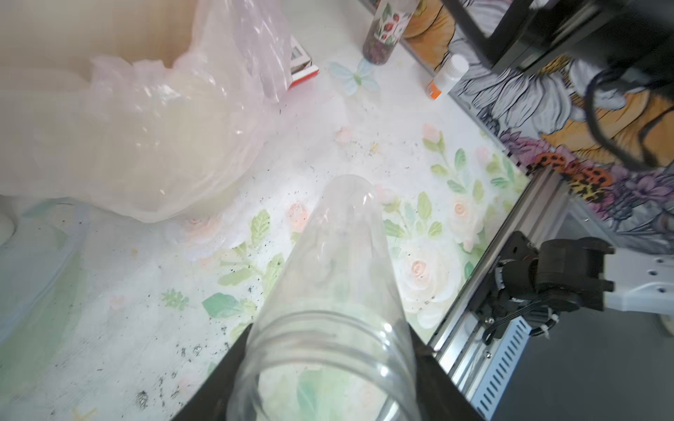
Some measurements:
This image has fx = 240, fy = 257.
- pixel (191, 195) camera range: 16.1 centimetres.
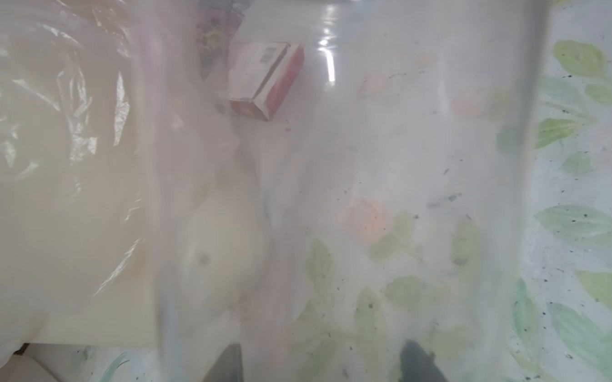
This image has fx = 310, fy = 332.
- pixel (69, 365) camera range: 40.3 centimetres.
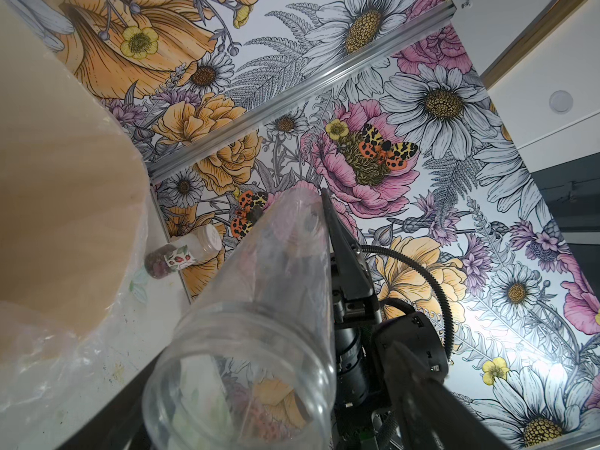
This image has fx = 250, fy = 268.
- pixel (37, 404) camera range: 10.5 centimetres.
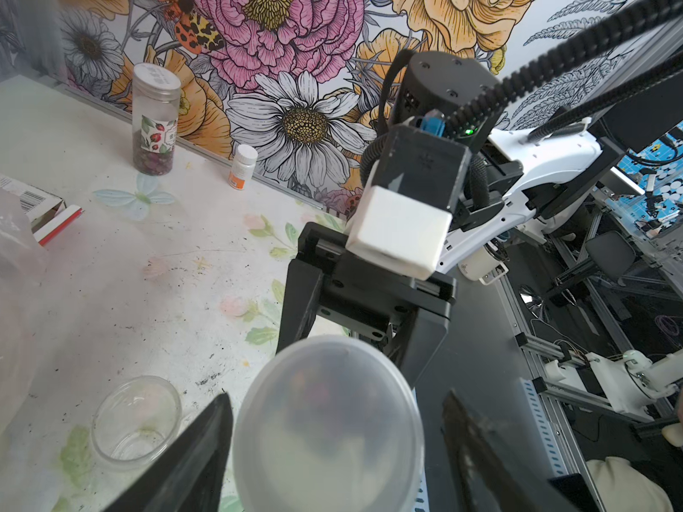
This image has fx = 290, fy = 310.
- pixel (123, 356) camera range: 36.5 centimetres.
